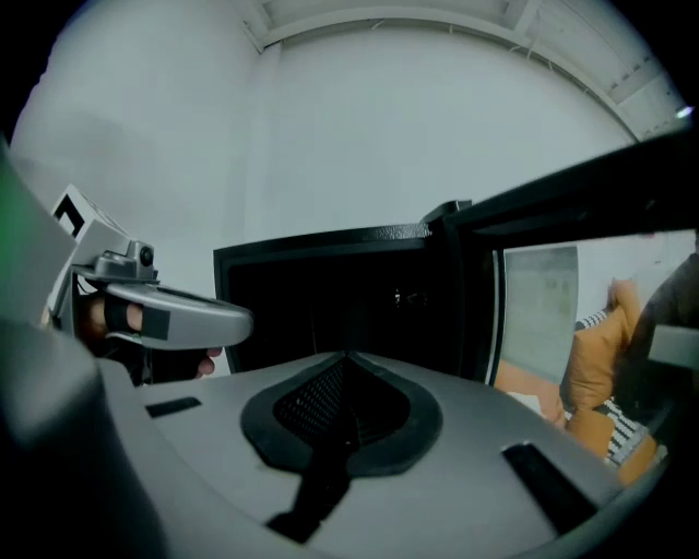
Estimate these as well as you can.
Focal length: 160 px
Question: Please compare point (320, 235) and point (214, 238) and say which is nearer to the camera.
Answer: point (320, 235)

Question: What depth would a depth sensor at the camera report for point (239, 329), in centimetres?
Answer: 9.9

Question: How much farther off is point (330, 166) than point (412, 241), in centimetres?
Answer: 35.5

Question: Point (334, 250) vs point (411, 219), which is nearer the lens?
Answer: point (334, 250)

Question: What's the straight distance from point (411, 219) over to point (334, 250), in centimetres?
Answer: 41.4

